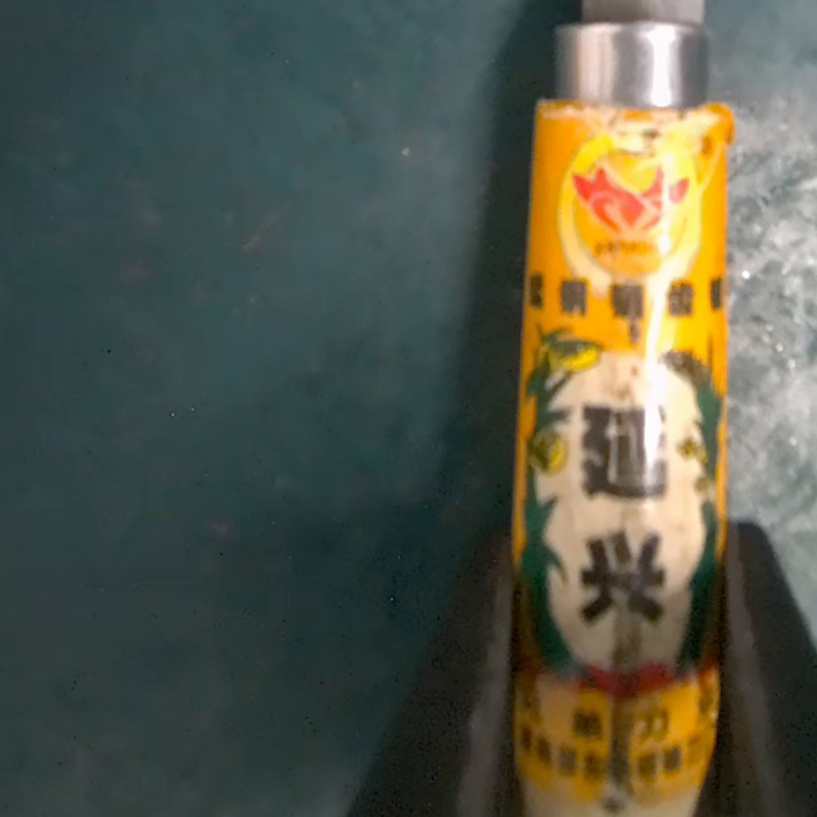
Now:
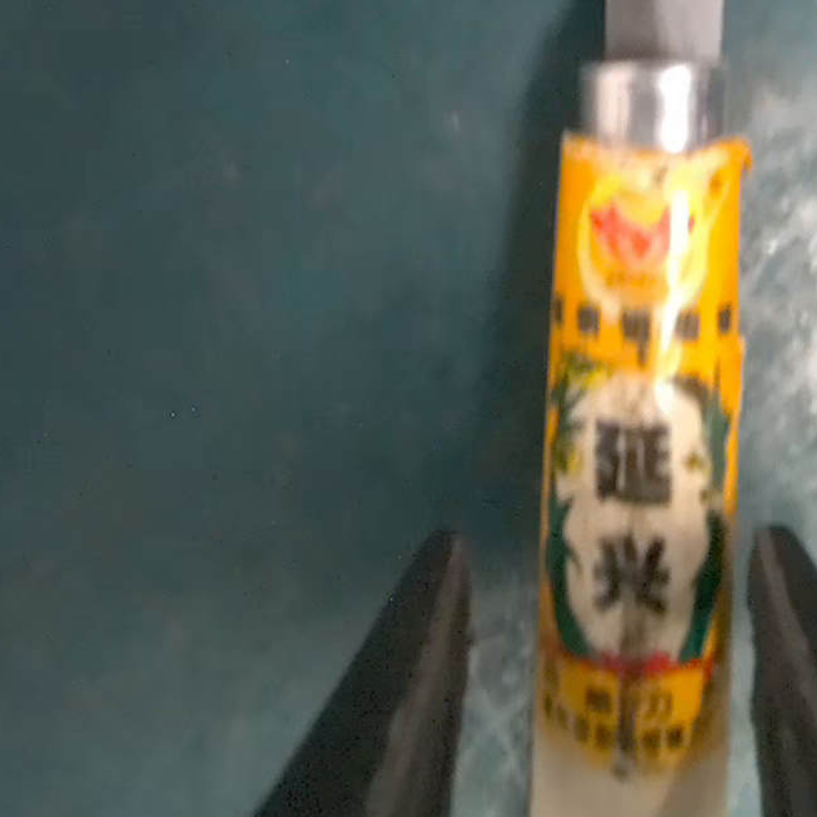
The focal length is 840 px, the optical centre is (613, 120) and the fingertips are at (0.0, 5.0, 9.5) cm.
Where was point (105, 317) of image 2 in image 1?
out of view
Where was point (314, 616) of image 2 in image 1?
[254, 718]
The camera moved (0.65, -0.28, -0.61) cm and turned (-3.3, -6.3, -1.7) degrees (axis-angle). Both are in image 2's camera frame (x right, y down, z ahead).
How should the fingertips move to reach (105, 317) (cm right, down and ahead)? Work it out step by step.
Match in image 1: out of view, so can't triangulate
Depth ≈ 10.3 cm
Right of the camera = (x − centre x) × depth ÷ focal length = (105 − 613) × 10.3 ÷ 840 = -6.2 cm
Down from the camera = (y − centre y) × depth ÷ focal length = (317 − 120) × 10.3 ÷ 840 = 2.4 cm
From the fingertips = (right, down, depth) − fingertips = (-6.2, 2.4, 10.3) − (0.0, 5.0, 9.5) = (-6.2, -2.6, 0.8) cm
Between the fingers? no
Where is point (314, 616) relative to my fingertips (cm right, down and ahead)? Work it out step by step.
Match in image 1: (254, 718)
Lens distortion: small
Corrected for the turn = (254, 718) rotated by (3.3, 6.3, 1.7) degrees = (354, 618)
Shift in x = 354 − 314 = 40 px
Pixels from centre = 354 − 613 = -259 px
Depth = (focal length × move right − pixels from centre × move ahead) ÷ shift = (840 × 0.65 − (-259) × (-0.61)) ÷ 40 = (546 − 157.99) ÷ 40 = 388.01 ÷ 40 = 9.7 cm
Right of the camera ≈ -3.5 cm
Down from the camera ≈ 5.4 cm
From the fingertips = (right, down, depth) − fingertips = (-3.5, 5.4, 9.7) − (0.0, 5.0, 9.5) = (-3.5, 0.4, 0.2) cm
Between the fingers? maybe
